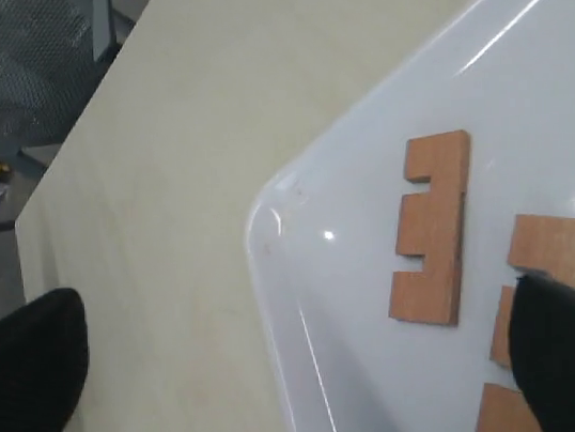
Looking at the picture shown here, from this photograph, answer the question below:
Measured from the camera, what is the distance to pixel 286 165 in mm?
272

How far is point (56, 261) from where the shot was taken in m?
0.430

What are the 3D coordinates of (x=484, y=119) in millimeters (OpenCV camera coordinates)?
(77, -38, 208)

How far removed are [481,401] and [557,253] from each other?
2.10 inches

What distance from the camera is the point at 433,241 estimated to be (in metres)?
0.202

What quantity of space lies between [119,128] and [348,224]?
26.7 centimetres

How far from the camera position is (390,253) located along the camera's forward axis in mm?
217

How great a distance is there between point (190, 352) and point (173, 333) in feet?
0.067

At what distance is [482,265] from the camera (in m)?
0.191

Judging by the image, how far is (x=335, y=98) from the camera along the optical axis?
0.875ft

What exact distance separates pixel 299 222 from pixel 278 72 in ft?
0.333

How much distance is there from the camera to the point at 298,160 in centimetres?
26.6

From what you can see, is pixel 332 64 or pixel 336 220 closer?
pixel 336 220

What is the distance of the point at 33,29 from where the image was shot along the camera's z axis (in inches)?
34.13

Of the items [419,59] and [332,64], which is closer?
[419,59]

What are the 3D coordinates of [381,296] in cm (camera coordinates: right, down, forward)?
(3.8, 3.2, 21.4)

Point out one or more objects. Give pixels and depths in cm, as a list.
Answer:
- chair (22, 47): 88.1 cm
- tray (535, 90): 19.7 cm
- stick (431, 229): 20.4 cm
